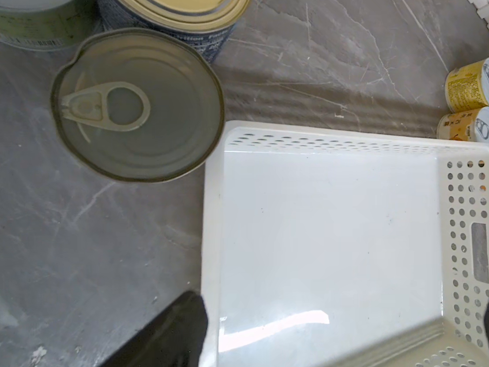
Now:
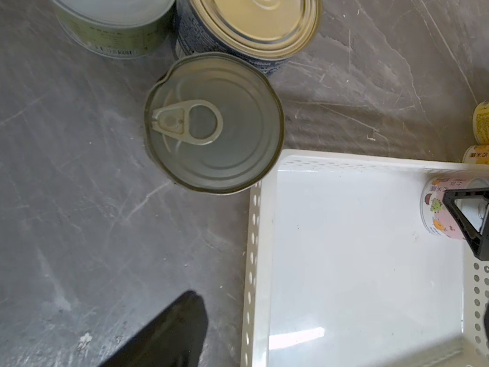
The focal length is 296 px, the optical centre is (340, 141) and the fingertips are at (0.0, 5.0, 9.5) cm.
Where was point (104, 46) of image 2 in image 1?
[19, 36]
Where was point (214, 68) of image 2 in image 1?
[133, 46]
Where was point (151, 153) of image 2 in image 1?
[65, 144]
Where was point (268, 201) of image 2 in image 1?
[214, 184]
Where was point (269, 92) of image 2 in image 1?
[203, 68]
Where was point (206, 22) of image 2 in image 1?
out of view
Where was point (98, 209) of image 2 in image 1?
[37, 216]
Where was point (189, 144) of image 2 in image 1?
[111, 131]
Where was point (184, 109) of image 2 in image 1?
[100, 93]
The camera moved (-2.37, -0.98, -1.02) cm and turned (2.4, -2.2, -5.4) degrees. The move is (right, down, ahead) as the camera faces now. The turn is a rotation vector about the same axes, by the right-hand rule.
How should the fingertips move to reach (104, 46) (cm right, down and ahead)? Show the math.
Same point in image 1: (19, 36)
Lens distortion: small
Without the rotation = (19, 36) rotated by (-2.4, 2.2, 5.4) degrees = (57, 26)
Disparity in x = 57 - 104 = -47 px
Pixels from centre = 57 - 340 = -283 px
Depth = (focal length * move right - pixels from centre * move ahead) / disparity = (296 * (-2.37) - (-283) * (-1.02)) / (-47) = (-701.52 - 288.66) / (-47) = -990.18 / (-47) = 21.1 cm
Right of the camera ≈ -16.9 cm
Down from the camera ≈ -6.3 cm
Offset = (right, down, depth) - fingertips = (-16.9, -6.3, 21.1) - (0.0, 5.0, 9.5) = (-16.9, -11.3, 11.6) cm
Would closing now pinch that exact spot? no
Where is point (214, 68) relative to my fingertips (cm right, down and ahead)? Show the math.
Same point in image 1: (133, 46)
Lens distortion: small
Without the rotation = (133, 46) rotated by (-2.4, 2.2, 5.4) degrees = (161, 44)
Disparity in x = 161 - 214 = -53 px
Pixels from centre = 161 - 340 = -179 px
Depth = (focal length * move right - pixels from centre * move ahead) / disparity = (296 * (-2.37) - (-179) * (-1.02)) / (-53) = (-701.52 - 182.58) / (-53) = -884.1 / (-53) = 16.7 cm
Right of the camera ≈ -7.1 cm
Down from the camera ≈ -3.9 cm
Offset = (right, down, depth) - fingertips = (-7.1, -3.9, 16.7) - (0.0, 5.0, 9.5) = (-7.1, -8.9, 7.2) cm
Would closing now pinch that exact spot? no
